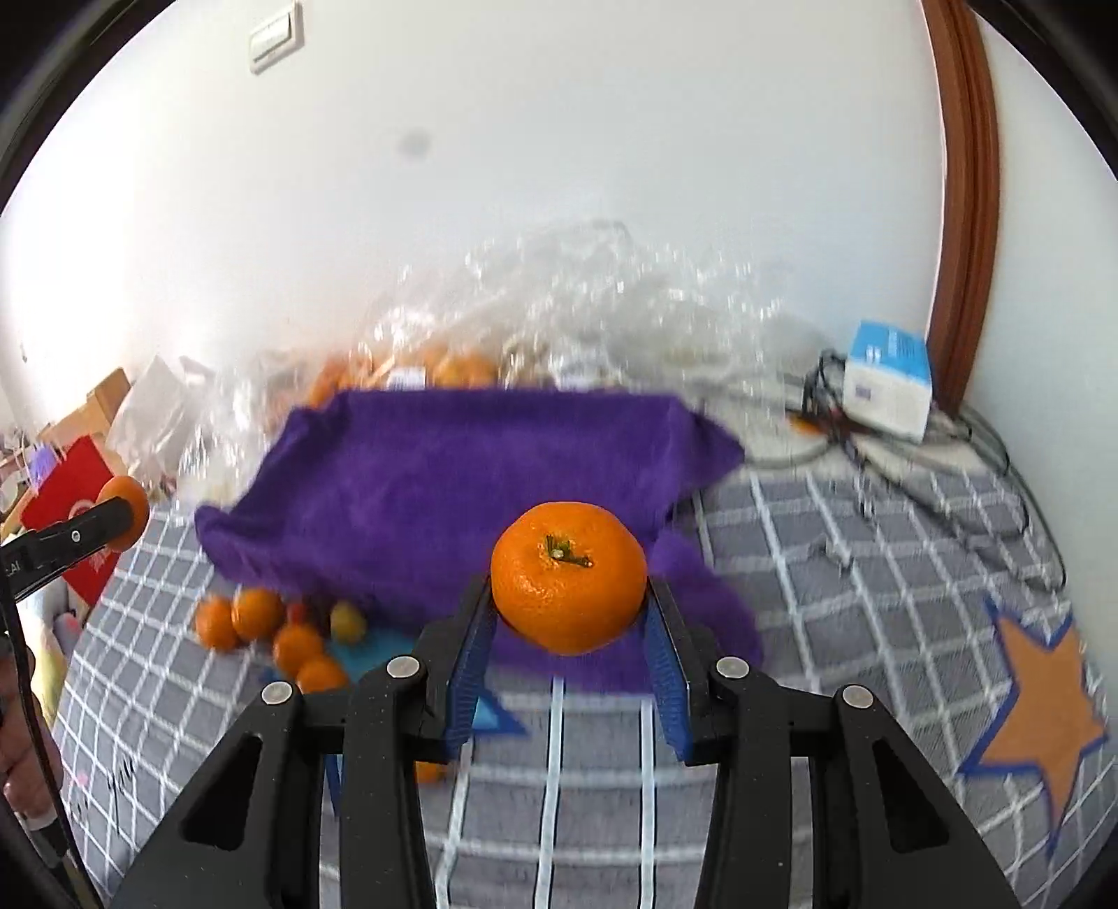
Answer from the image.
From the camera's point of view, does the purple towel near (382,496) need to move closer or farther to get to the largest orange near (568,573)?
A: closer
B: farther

A

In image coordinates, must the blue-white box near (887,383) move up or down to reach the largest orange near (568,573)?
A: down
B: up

A

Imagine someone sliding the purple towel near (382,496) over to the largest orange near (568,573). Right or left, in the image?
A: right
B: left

A

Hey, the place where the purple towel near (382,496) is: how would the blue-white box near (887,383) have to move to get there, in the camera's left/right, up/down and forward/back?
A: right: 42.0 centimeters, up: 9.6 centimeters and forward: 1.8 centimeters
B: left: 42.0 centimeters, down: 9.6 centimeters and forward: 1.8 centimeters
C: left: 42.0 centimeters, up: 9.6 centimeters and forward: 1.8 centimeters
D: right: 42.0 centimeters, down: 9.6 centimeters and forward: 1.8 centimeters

B

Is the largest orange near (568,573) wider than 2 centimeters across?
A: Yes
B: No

A

